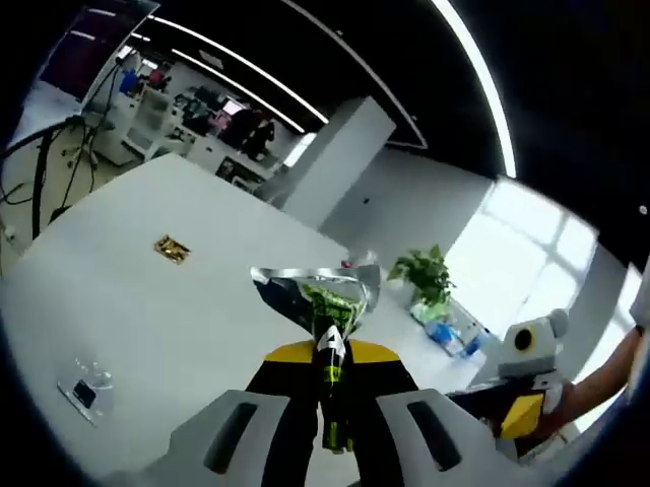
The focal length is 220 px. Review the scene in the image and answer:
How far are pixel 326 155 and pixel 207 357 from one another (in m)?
2.903

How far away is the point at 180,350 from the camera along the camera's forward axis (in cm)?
18.2

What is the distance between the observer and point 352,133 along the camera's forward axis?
2.748m

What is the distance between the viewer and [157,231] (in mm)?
316

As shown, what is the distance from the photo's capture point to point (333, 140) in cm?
269.8

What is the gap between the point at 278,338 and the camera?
0.325 metres

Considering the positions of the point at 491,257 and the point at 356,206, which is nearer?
the point at 491,257

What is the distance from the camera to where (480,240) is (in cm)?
213.2

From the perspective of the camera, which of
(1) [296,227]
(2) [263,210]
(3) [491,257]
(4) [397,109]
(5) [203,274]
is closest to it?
(5) [203,274]

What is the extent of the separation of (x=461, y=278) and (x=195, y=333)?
2.608m

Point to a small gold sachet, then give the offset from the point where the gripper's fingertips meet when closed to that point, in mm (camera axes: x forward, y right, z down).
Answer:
(171, 247), offset (192, -284, -44)

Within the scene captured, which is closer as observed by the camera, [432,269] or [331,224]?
[432,269]

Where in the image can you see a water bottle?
[452,337]

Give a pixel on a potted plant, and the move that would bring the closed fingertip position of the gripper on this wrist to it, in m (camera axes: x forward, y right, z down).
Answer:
(427,274), offset (0.920, 0.520, 0.112)

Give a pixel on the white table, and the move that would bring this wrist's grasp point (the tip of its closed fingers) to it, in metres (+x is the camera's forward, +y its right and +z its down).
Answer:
[153, 305], offset (0.077, -0.223, 0.030)

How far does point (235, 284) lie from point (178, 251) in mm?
127

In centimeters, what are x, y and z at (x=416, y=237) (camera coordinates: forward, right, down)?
(277.0, 120.3, -7.8)

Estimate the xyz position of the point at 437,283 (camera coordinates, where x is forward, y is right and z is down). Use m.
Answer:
(1.050, 0.588, 0.217)

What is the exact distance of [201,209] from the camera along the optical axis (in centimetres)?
53.0

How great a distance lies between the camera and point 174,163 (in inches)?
26.04

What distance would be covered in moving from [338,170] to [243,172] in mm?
1356
